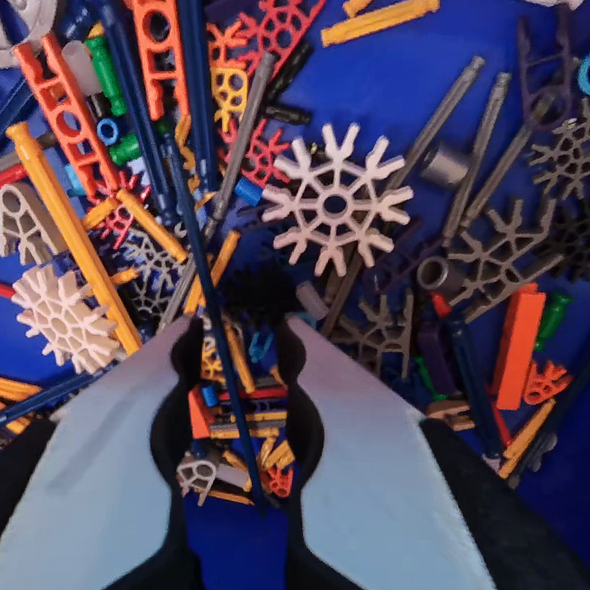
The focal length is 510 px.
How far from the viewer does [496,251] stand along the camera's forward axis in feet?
0.482

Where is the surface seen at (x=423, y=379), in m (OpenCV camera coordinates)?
(0.040, 0.029, 0.164)

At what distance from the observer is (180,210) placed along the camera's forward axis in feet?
0.473

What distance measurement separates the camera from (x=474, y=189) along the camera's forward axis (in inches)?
5.64

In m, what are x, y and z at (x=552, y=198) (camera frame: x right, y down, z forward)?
(0.064, -0.022, 0.142)

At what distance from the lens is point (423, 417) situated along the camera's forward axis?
0.096m

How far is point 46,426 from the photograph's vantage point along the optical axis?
86 millimetres

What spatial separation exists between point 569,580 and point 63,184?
14.8cm

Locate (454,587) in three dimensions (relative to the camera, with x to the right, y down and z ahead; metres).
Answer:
(0.021, 0.038, 0.063)

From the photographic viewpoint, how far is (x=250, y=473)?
0.583 ft

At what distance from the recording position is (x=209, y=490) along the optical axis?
18.8 cm

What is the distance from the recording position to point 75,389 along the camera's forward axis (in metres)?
0.171

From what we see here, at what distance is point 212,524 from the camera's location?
0.596 feet
